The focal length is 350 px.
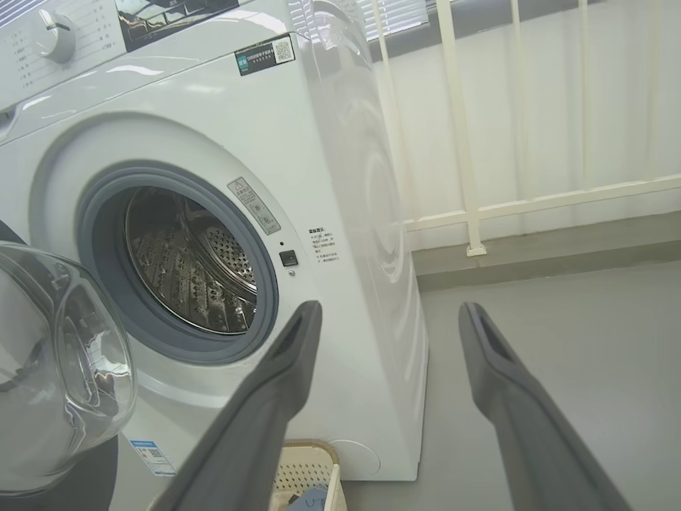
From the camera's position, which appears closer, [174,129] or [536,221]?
[174,129]

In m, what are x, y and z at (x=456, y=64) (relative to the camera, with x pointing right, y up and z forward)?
(0.369, 0.608, 1.123)

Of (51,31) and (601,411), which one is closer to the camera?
(51,31)

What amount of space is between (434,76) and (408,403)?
1.126 meters

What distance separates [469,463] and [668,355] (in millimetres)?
518

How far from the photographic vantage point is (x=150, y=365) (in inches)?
25.85

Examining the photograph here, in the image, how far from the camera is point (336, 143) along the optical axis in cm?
45.2

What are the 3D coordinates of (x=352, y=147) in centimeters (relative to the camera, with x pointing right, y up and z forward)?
(1.7, 15.4, 51.5)

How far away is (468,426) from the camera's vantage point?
0.680 m

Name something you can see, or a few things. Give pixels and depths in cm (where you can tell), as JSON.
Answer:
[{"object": "door glass", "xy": [18, 368]}, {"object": "machine", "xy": [245, 128], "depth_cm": 42.7}, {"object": "white railing", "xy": [465, 142], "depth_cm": 119.9}, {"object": "low kerb", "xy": [601, 235], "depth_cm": 116.1}]

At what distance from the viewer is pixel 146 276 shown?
27.82 inches

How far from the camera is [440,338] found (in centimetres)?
99.3

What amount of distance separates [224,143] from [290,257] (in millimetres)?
161

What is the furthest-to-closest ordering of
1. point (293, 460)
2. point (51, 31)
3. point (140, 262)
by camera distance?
1. point (140, 262)
2. point (293, 460)
3. point (51, 31)

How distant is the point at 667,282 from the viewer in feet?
2.954

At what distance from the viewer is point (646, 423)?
551 millimetres

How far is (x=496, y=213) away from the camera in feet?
4.157

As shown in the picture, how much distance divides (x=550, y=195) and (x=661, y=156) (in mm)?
372
